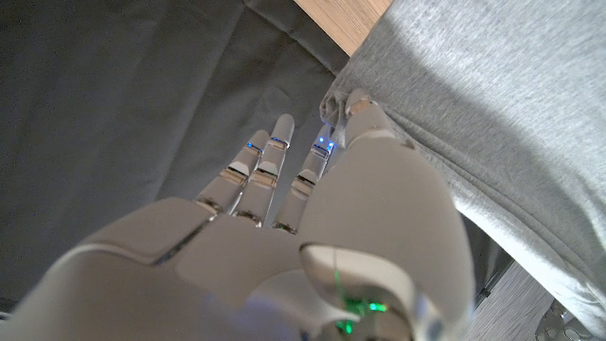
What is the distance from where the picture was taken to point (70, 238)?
433 millimetres

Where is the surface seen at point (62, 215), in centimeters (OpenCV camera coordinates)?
(-46.9, 7.3, 41.6)

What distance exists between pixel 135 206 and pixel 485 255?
3.682 feet

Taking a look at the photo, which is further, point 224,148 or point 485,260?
point 485,260

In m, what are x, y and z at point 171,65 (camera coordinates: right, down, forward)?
(-0.231, -0.184, 0.380)

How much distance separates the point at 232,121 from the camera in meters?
0.429

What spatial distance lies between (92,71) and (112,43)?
0.188ft

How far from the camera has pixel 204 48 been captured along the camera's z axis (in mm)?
383

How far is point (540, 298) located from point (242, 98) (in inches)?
90.19

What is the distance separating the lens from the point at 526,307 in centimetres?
147.4

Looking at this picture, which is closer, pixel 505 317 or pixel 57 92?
pixel 57 92

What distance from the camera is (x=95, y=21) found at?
34.1 centimetres

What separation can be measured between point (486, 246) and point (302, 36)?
0.929 m

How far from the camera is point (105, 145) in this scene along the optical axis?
1.295ft

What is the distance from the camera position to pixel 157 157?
1.376 feet

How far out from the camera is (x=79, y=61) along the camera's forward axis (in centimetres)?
35.2

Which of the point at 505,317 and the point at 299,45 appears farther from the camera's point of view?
the point at 505,317

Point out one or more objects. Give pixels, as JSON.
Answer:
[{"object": "shorts", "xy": [492, 123]}]
